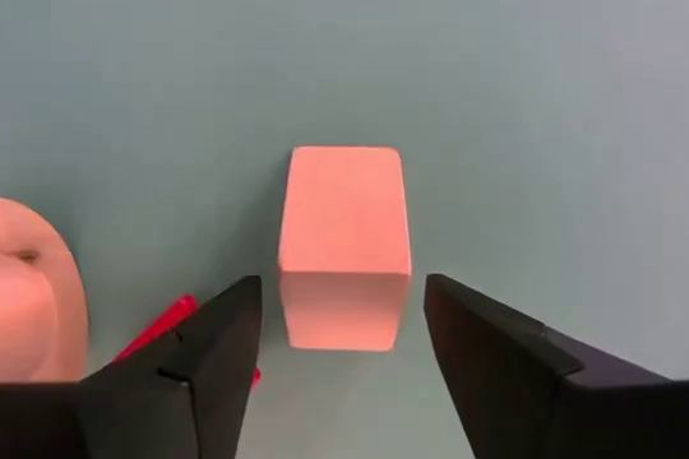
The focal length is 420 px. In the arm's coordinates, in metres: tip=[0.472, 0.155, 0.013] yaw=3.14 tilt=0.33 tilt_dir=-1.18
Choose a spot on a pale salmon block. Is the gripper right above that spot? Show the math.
Pale salmon block: at (342, 260)
Where the gripper would land: (353, 296)
Error right in the picture ≈ -0.002 m
Error up in the picture ≈ 0.013 m
Picture right, in the arm's axes = (cos(yaw), sin(yaw)) = (cos(3.14), sin(3.14)) = (-1.000, 0.002)
Picture up, in the arm's axes = (-sin(yaw), cos(yaw)) = (-0.002, -1.000)
Move = error right · picture right + error up · picture up = -0.002 · (-1.000, 0.002) + 0.013 · (-0.002, -1.000) = (0.002, -0.013) m
New position = tip + move = (0.472, 0.155) + (0.002, -0.013) = (0.474, 0.142) m
Length of the move = √(0.002² + (-0.013)²) = 0.013 m
Lined up (within 0.02 m)? 0.013 < 0.02, so yes
